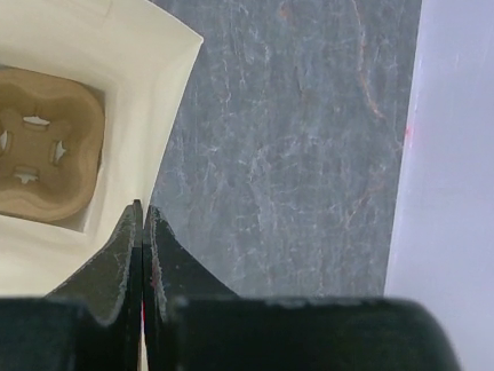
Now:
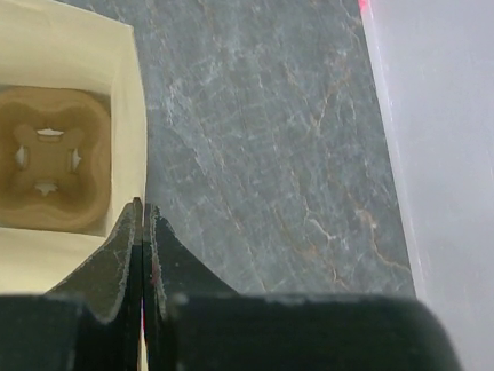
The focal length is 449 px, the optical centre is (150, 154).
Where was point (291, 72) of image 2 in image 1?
[344, 169]
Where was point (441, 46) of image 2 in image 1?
[462, 193]
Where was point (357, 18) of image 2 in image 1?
[400, 143]
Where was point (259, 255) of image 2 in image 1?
hidden
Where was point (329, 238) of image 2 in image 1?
hidden
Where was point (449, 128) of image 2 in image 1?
[446, 258]
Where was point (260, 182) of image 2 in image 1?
[295, 251]
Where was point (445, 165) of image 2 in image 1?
[432, 285]
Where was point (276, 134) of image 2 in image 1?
[318, 215]
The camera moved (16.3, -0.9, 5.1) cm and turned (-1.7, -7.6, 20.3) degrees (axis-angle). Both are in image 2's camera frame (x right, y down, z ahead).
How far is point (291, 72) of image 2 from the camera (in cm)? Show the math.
Match in image 1: (344, 169)
Lens distortion: small
Corrected for the turn = (344, 169) rotated by (1.7, 7.6, -20.3) degrees = (409, 72)
Shift in x = 409 - 291 = 118 px
Pixels from centre = 409 - 150 = 259 px
Depth = (focal length * move right - pixels from centre * move ahead) / shift = (449 * 16.3 - 259 * 5.1) / 118 = (7318.7 - 1320.9) / 118 = 5997.8 / 118 = 50.8 cm
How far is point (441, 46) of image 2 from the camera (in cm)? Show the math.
Match in image 1: (462, 193)
Lens distortion: too large to triangulate
Depth ≈ 47.2 cm
